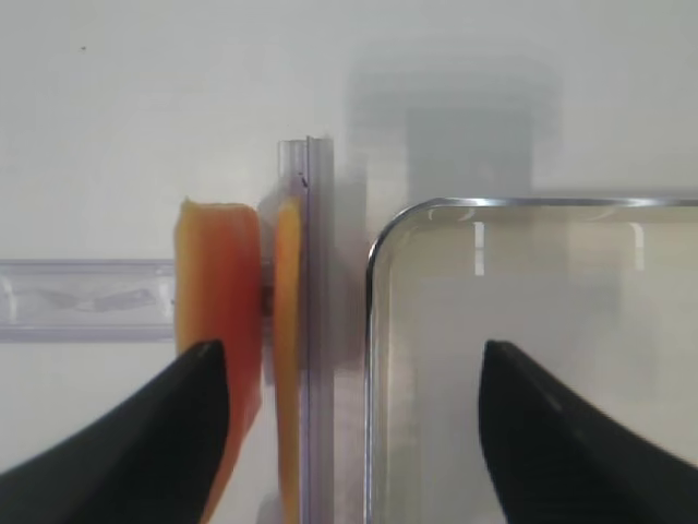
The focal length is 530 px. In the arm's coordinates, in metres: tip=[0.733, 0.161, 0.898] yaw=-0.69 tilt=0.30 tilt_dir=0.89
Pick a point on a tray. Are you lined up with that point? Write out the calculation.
Tray: pixel (376, 329)
Spot straight below the gripper: (351, 285)
Gap right in the picture ~ 0.011 m
Gap up in the picture ~ -0.018 m
Picture right, in the arm's axes = (cos(yaw), sin(yaw)) = (cos(-0.69), sin(-0.69)) = (0.771, -0.637)
Picture up, in the arm's axes = (-sin(yaw), cos(yaw)) = (0.637, 0.771)
Move = gap right * picture right + gap up * picture up = 0.011 * (0.771, -0.637) + (-0.018) * (0.637, 0.771) = (-0.003, -0.021) m
New position = tip + move = (0.733, 0.161) + (-0.003, -0.021) = (0.730, 0.140) m
Distance to move = sqrt((-0.003)**2 + (-0.021)**2) = 0.021 m
Lined up (within 0.02 m)? 0.021 >= 0.02, so no
